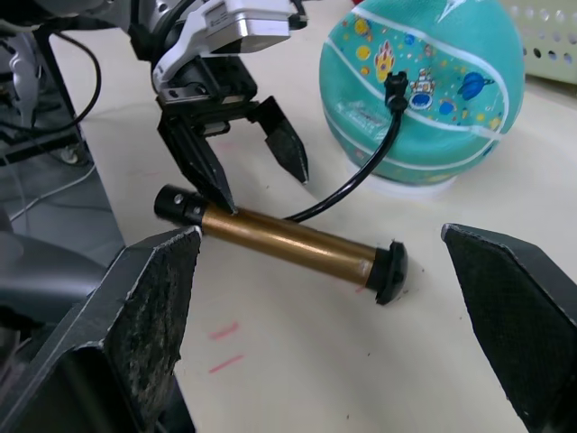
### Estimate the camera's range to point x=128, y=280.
Around 6.5 cm

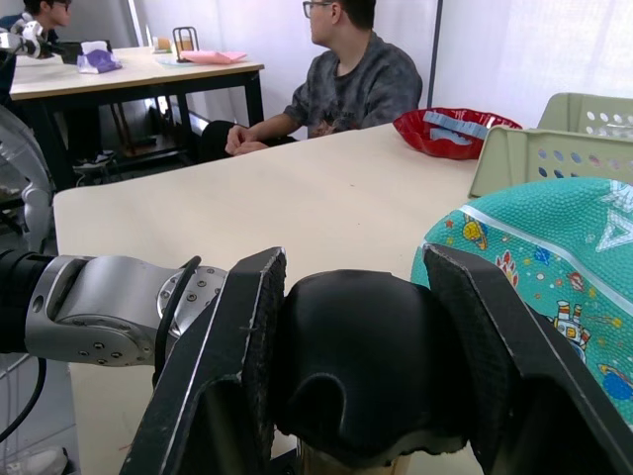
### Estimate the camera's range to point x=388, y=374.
Around 6.5 cm

